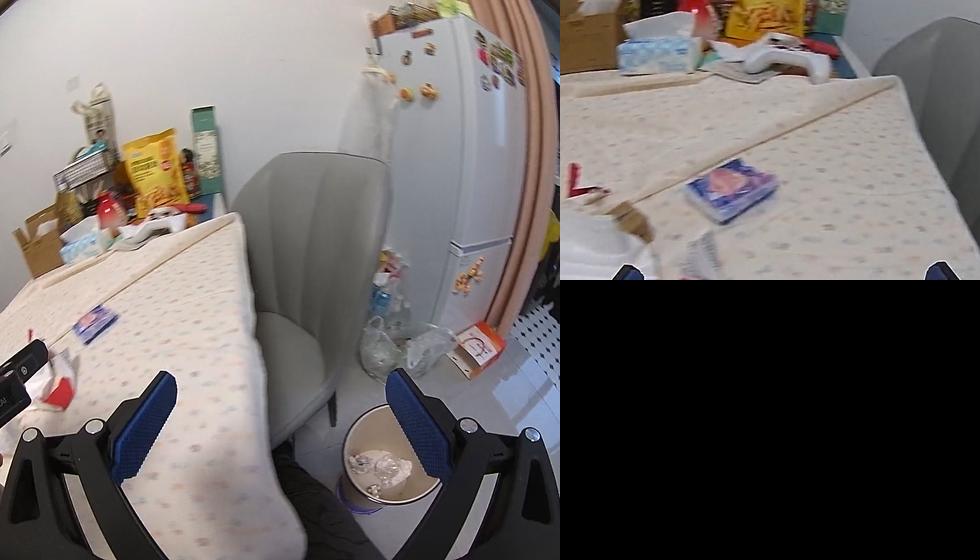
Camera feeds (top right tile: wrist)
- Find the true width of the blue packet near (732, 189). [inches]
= 3
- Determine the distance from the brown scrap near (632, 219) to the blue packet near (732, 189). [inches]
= 4
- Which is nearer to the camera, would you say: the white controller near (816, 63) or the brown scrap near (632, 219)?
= brown scrap
